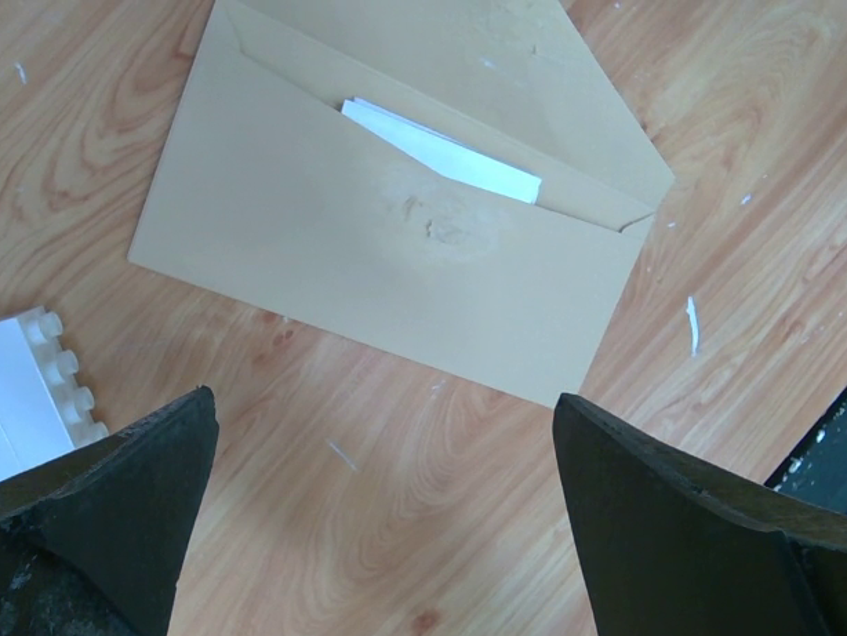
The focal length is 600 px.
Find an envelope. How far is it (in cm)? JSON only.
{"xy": [300, 220], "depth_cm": 25.4}
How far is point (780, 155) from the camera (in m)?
0.308
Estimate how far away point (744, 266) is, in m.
0.315
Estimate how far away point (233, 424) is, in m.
0.263
